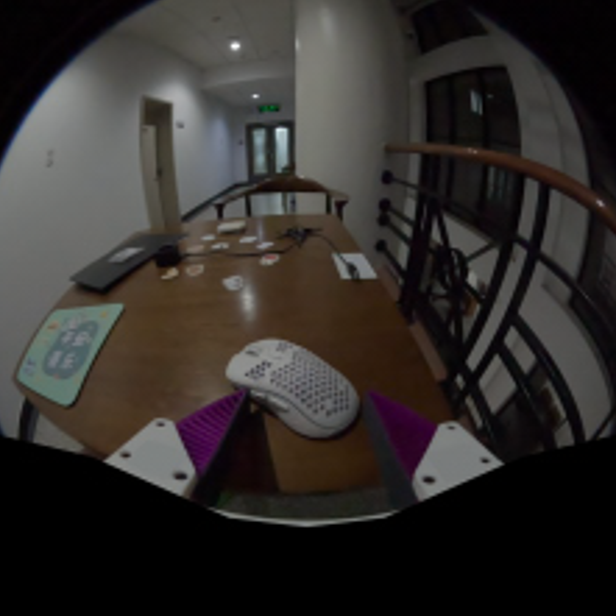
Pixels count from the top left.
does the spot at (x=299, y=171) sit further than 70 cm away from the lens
Yes
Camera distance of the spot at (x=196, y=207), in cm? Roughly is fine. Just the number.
393
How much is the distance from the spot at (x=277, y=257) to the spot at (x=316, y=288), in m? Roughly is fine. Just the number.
0.13
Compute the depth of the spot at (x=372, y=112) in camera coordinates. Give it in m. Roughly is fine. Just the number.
1.06
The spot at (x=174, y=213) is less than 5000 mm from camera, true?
Yes
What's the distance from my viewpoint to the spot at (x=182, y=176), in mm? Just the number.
3141
